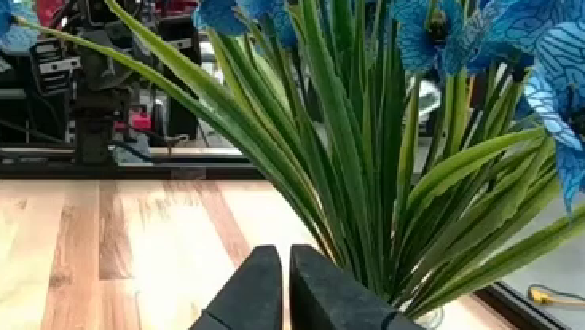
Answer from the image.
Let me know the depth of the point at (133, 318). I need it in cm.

Around 41.2cm

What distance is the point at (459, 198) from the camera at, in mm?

Around 177mm

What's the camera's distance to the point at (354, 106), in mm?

Around 174mm

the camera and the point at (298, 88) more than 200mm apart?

No

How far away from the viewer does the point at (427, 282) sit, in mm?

Around 195mm

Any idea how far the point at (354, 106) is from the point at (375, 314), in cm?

Around 10.8cm

